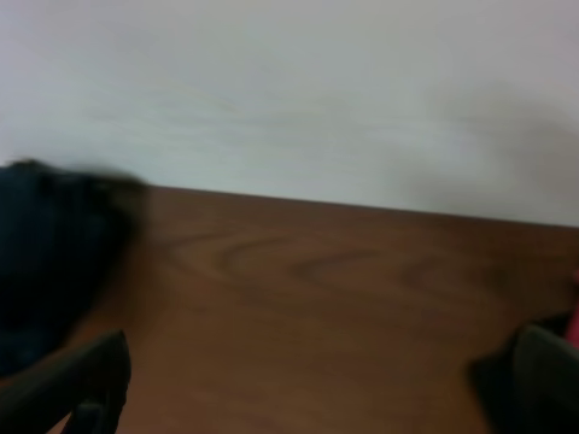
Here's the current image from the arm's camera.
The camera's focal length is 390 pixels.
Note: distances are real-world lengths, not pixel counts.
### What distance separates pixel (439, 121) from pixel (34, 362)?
54.0 centimeters

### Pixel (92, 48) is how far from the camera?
43.0 centimeters

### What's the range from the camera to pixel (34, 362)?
49.2 centimeters

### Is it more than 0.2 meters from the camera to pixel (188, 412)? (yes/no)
yes

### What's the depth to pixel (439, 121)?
36.9 centimeters

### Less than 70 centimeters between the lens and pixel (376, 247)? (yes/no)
yes

